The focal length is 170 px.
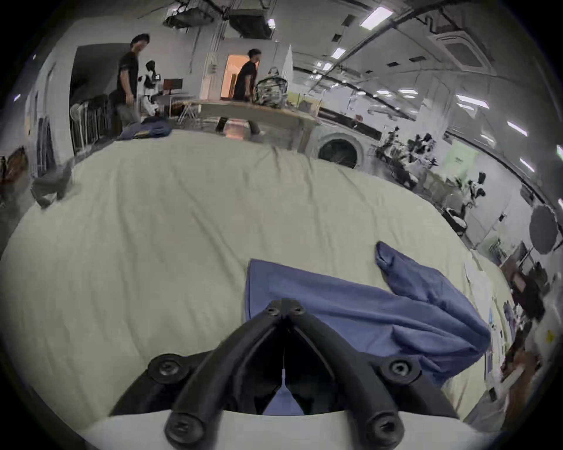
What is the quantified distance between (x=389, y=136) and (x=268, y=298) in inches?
285.88

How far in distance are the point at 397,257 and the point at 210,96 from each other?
269.94 inches

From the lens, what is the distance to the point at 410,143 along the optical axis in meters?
3.718

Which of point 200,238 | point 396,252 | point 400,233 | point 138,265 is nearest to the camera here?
point 138,265

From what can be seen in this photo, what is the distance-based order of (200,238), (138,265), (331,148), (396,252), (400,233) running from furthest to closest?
(331,148) → (400,233) → (396,252) → (200,238) → (138,265)

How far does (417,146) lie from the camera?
9.830ft

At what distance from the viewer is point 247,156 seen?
22.07 inches

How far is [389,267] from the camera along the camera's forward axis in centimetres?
29.8

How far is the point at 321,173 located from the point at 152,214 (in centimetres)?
56.1

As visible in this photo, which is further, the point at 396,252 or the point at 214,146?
the point at 214,146

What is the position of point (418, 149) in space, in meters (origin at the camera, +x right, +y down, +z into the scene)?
(3.365, -1.871, 2.922)

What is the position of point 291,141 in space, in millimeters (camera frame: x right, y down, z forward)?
(77, -682, 1244)

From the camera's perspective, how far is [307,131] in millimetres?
1164

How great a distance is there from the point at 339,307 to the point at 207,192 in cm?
33.7

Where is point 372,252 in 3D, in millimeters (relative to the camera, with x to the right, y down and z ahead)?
(204, 61, 337)

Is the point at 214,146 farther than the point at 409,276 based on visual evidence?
Yes

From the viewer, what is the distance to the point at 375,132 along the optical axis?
3.590 feet

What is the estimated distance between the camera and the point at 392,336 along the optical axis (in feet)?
0.540

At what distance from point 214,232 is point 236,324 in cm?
15.6

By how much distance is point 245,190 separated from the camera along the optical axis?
38.9 centimetres

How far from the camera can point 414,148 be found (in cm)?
315.6

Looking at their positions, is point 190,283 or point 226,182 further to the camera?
point 226,182

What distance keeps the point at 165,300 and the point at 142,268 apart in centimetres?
6.4
